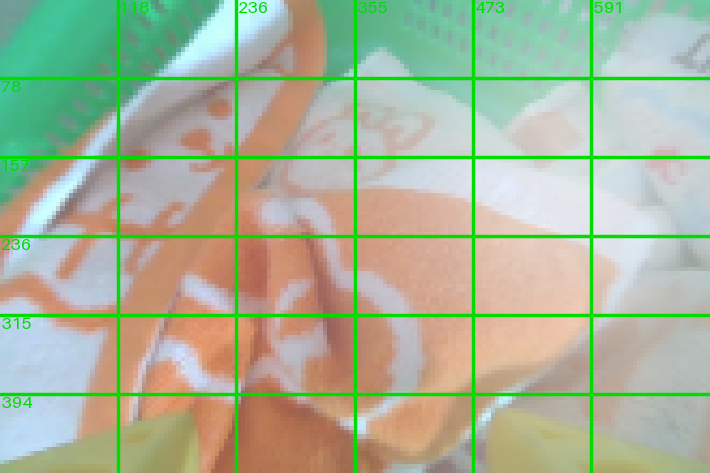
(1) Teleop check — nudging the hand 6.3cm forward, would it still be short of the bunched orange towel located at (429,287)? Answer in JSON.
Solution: {"estimate": false}
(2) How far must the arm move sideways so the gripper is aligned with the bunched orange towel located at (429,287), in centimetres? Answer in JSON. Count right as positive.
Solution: {"right_cm": 2.1}
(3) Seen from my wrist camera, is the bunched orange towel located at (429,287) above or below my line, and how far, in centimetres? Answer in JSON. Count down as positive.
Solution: {"down_cm": -1.8}
